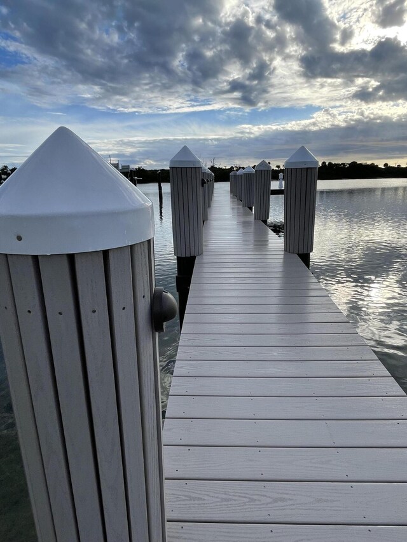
Query: Tell me the distance between the camera and the white post cap @ (301, 159).
A) 2.37 m
B) 10.25 m
C) 4.93 m
Result: C)
Query: I'd like the real length of the white post cap @ (301, 159), please.
A) 0.34 m
B) 0.17 m
Result: A)
